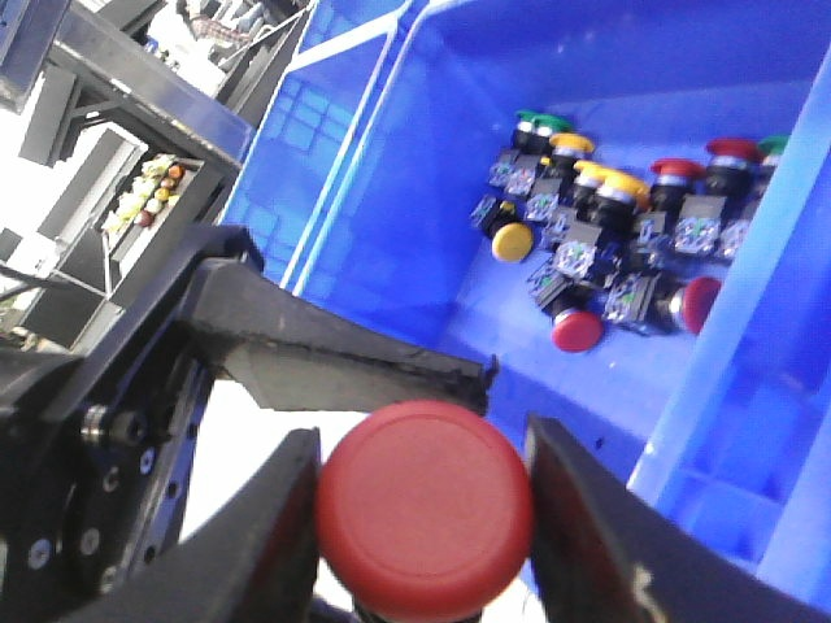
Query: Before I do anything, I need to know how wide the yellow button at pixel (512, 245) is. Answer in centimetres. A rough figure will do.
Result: 4 centimetres
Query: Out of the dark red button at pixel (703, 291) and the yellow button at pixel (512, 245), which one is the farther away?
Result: the yellow button
